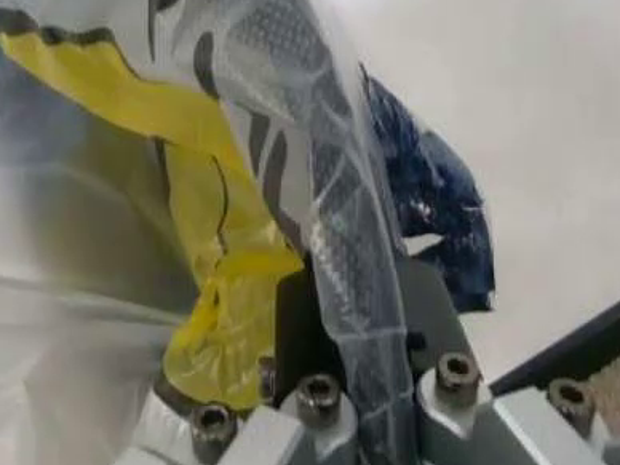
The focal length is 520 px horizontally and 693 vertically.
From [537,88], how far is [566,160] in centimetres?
5.9

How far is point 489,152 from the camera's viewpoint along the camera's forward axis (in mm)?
407

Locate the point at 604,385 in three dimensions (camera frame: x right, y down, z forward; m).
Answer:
(0.284, 0.111, 0.504)

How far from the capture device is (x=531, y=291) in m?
0.472

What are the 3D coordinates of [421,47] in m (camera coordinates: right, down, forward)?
(0.077, -0.097, 0.365)

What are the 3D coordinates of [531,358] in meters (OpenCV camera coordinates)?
(0.215, 0.092, 0.508)

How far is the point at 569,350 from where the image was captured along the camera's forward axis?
50.6cm

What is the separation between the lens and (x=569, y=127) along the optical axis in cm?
40.8

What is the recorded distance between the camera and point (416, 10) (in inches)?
13.94

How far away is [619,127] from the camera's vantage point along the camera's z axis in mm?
414

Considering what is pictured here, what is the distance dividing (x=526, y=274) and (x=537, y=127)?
107mm

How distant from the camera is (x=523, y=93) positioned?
391 mm

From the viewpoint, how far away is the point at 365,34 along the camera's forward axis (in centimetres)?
35.6

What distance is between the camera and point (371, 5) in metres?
0.349
